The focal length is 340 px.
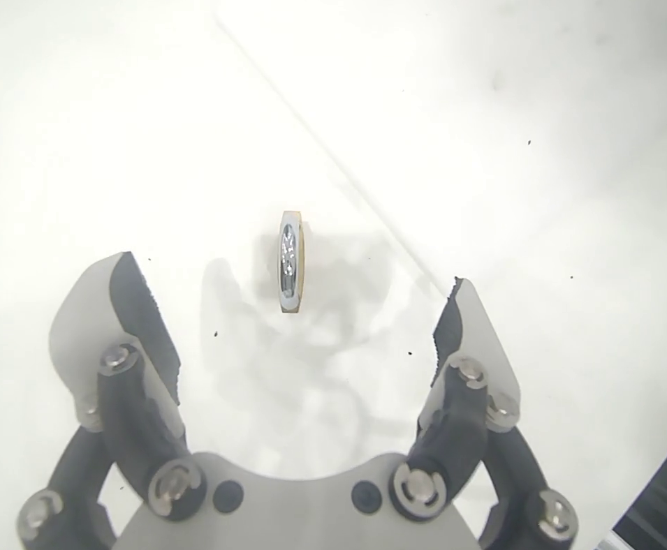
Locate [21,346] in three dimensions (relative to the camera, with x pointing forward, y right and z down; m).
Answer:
(0.160, -0.169, 0.039)

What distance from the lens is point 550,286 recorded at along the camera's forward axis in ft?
0.60

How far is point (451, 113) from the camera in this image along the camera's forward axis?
0.18m

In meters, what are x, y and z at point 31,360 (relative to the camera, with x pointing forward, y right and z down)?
(0.161, -0.162, 0.047)

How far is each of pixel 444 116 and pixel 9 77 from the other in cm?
24.1

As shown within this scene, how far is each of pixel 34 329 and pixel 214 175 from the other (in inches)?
5.04

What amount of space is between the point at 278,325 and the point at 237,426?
57 mm

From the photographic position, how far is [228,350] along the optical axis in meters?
0.17

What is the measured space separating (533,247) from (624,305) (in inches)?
2.43

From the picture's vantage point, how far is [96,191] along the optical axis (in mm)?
163

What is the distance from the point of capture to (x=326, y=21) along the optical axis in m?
0.17

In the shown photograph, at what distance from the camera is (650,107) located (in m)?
0.18

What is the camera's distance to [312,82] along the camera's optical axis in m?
0.17

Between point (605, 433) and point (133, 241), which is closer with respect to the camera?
point (133, 241)

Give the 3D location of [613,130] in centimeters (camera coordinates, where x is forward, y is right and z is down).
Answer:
(18.3, 15.1, -7.8)

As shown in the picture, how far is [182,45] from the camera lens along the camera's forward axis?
0.17 meters

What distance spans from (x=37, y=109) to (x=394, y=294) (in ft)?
0.72

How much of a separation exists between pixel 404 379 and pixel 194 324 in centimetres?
11.2

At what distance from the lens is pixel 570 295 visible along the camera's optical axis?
0.601 ft

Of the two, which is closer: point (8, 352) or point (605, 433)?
point (8, 352)
